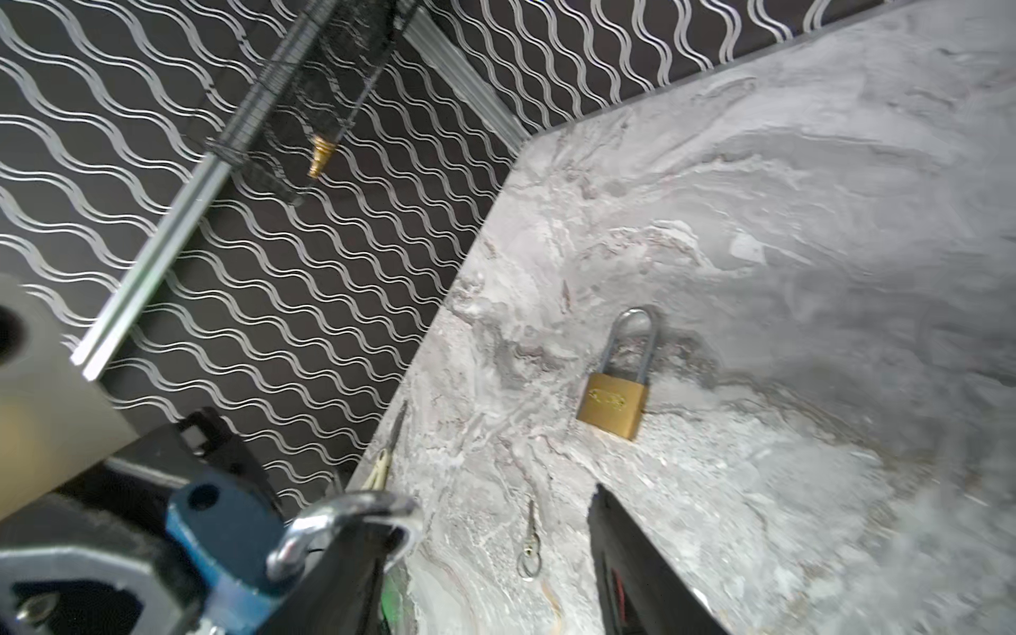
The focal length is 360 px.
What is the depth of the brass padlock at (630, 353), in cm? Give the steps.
Real size ≈ 11.4 cm
Edge pixels: (604, 430), (646, 307)
Apparent size = √((646 − 604)² + (430 − 307)²) = 130 px
Depth = focal length × real size ÷ apparent size = 360 × 11.4 ÷ 130 = 31.6 cm
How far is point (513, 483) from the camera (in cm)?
36.7
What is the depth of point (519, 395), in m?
0.42
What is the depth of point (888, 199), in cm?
24.4
